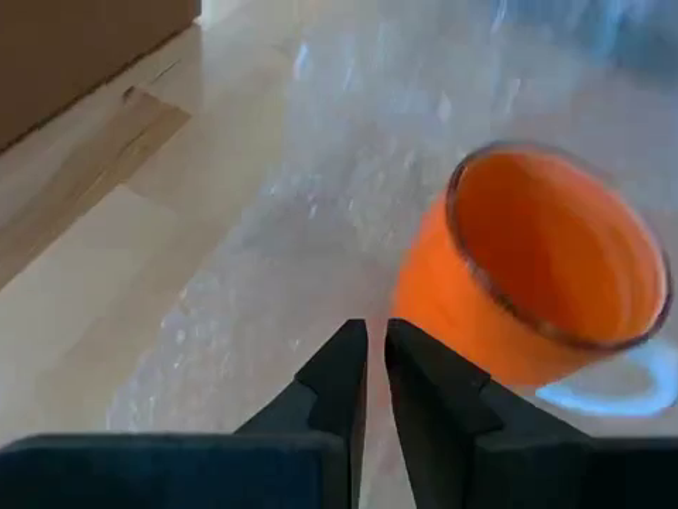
<question>Could you estimate how far the spot at pixel <117, 388> is from the camera?
Options: 13.2in | 37.6in | 22.2in | 7.8in</question>
<answer>7.8in</answer>
<question>Is the spot at pixel <410, 187> nearer to the point the photo was taken from than the spot at pixel <499, 187>?
Options: Yes | No</question>
<answer>No</answer>
<question>Distance of the spot at pixel <507, 132> from the lens?
Options: 9.1in | 5.5in | 15.0in</question>
<answer>15.0in</answer>
<question>What depth does the camera see the spot at pixel <610, 64> at?
Options: 19.6in | 41.3in | 4.4in | 9.3in</question>
<answer>19.6in</answer>
